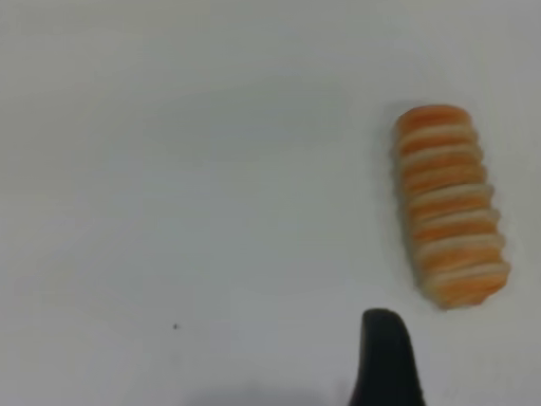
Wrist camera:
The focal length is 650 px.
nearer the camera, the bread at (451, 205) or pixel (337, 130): bread at (451, 205)
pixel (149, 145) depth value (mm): 526
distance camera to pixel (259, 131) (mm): 524
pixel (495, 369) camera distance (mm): 450
